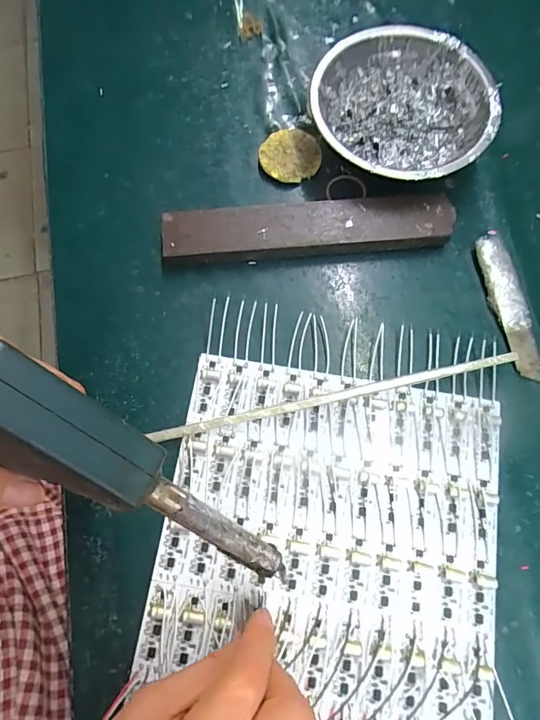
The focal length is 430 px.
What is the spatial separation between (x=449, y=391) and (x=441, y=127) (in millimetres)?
197

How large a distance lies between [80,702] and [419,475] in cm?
22.9

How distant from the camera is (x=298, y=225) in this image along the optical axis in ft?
0.952

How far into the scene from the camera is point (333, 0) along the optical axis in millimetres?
352

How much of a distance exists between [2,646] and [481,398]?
348mm

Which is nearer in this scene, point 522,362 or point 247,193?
point 522,362

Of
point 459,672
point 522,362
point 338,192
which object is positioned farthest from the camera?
point 338,192

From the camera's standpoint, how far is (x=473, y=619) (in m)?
0.242

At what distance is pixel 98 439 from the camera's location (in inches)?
6.31

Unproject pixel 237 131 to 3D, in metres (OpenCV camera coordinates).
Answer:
(-0.025, -0.177, 0.330)

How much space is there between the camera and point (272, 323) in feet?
0.921

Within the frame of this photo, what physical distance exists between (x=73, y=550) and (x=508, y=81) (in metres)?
0.463

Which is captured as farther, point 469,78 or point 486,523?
point 469,78

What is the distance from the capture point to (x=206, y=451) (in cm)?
26.4

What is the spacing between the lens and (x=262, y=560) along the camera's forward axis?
0.676 feet

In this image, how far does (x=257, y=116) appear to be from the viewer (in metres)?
0.328

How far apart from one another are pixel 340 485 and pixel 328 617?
72 millimetres

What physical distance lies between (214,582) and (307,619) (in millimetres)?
56

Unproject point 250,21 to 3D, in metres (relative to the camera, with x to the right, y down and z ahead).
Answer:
(-0.016, -0.270, 0.340)

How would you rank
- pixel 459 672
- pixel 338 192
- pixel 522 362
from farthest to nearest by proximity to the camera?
pixel 338 192, pixel 522 362, pixel 459 672

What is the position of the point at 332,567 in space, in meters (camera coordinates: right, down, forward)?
(0.037, 0.121, 0.249)

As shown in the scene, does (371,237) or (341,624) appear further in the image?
(371,237)

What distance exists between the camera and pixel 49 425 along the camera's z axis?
0.494ft
